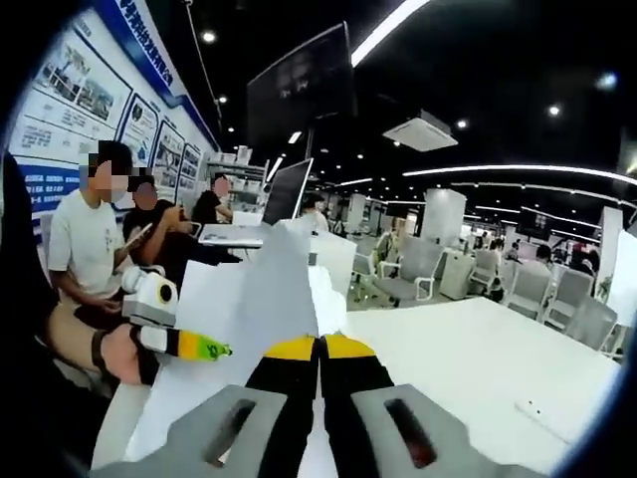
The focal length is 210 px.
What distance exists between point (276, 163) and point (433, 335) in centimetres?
536.1

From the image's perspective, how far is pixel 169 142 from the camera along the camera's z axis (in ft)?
6.74

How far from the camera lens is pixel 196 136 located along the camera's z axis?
3.02 m

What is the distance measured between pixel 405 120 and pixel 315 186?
2.98 meters

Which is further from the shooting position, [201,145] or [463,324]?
[201,145]

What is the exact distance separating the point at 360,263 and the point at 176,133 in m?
3.12

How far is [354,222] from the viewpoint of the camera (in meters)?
4.86

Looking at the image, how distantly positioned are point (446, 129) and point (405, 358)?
3.33 m

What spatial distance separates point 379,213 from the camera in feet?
16.18

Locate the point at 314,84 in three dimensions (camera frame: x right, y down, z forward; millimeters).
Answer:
(-15, -492, 521)

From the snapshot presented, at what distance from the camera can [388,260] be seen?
245.7cm

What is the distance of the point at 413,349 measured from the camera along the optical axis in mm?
367

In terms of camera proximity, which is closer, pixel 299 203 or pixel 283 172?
pixel 299 203

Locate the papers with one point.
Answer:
(249, 329)

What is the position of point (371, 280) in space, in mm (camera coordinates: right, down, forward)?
(615, 451, 2354)

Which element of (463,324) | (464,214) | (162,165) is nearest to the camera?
(463,324)

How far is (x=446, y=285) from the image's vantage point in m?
3.01

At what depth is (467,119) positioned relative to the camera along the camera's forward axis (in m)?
2.12
